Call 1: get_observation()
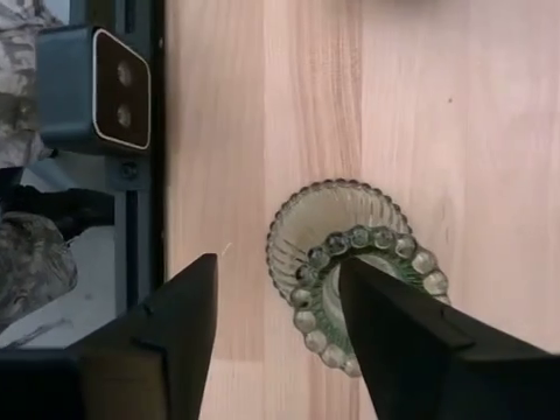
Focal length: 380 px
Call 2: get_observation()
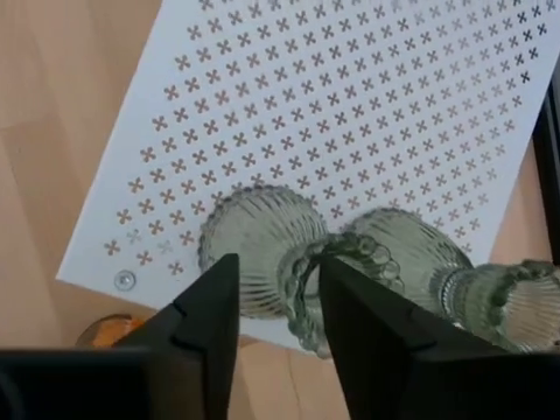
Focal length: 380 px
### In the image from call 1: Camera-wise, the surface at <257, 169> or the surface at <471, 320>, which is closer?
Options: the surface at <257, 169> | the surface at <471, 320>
the surface at <471, 320>

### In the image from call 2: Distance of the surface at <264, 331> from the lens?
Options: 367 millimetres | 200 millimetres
200 millimetres

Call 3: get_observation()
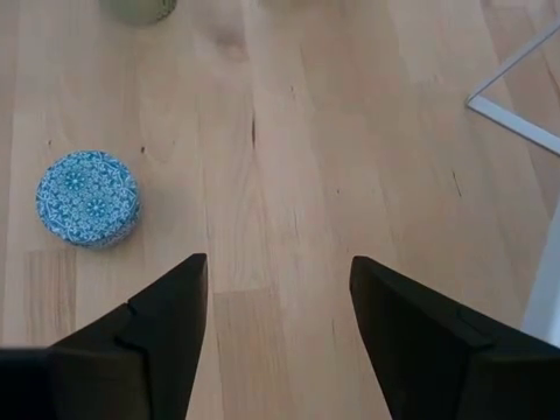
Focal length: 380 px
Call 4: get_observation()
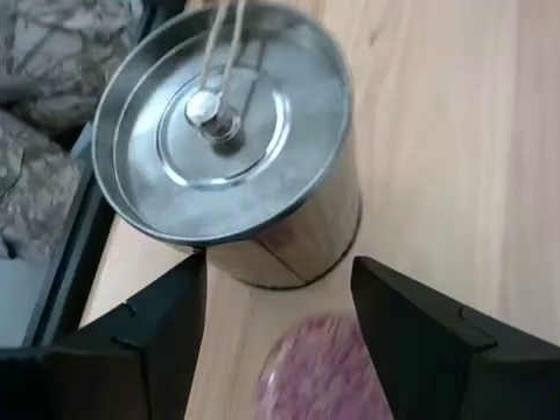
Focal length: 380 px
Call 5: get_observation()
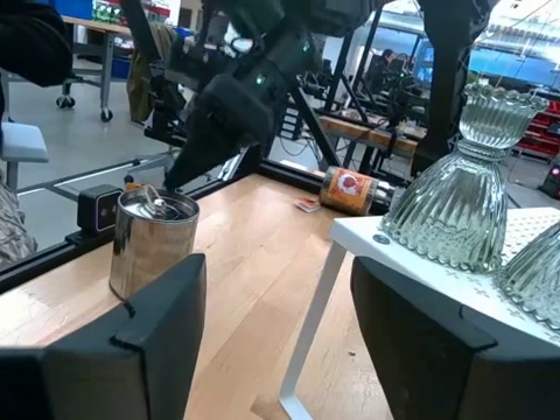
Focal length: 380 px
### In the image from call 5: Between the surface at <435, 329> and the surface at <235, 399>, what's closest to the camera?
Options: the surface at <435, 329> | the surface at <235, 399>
the surface at <435, 329>

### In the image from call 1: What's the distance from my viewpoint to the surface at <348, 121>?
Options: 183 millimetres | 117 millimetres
183 millimetres

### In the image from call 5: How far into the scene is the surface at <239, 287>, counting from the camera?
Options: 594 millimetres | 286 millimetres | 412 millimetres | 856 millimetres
412 millimetres

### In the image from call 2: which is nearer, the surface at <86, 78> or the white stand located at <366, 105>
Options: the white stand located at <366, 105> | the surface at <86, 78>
the white stand located at <366, 105>

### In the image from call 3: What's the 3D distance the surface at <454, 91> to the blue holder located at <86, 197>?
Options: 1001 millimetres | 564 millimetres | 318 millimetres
318 millimetres

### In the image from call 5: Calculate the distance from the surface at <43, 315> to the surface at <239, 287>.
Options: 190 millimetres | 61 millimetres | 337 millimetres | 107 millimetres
190 millimetres

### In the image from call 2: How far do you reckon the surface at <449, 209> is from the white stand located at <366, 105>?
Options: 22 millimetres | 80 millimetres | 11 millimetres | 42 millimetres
80 millimetres

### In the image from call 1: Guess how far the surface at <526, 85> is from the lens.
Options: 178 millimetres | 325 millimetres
178 millimetres

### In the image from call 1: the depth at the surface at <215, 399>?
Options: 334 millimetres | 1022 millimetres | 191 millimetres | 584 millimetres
191 millimetres

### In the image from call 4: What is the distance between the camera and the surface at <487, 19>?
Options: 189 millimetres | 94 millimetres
189 millimetres

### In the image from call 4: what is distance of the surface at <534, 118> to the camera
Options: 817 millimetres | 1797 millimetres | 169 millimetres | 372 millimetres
169 millimetres

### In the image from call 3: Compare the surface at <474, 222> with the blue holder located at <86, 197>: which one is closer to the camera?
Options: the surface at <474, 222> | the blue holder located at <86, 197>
the blue holder located at <86, 197>

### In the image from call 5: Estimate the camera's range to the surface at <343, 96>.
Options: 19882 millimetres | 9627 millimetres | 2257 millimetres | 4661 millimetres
2257 millimetres

